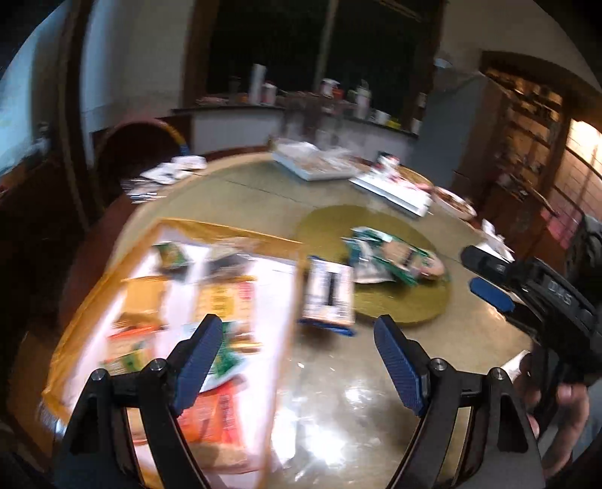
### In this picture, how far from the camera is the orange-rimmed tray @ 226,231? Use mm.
322 mm

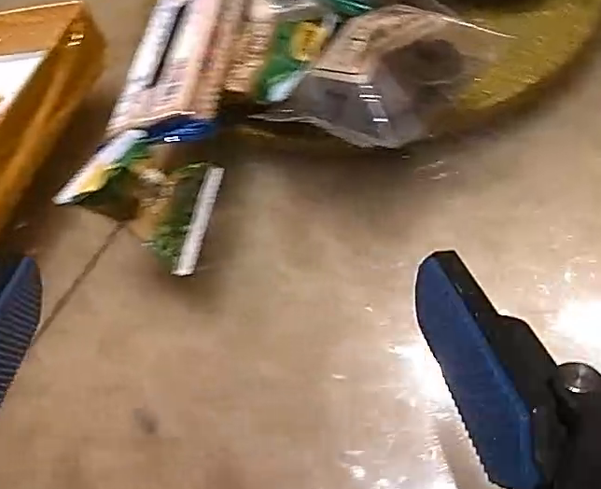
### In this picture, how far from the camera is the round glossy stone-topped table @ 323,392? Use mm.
227 mm

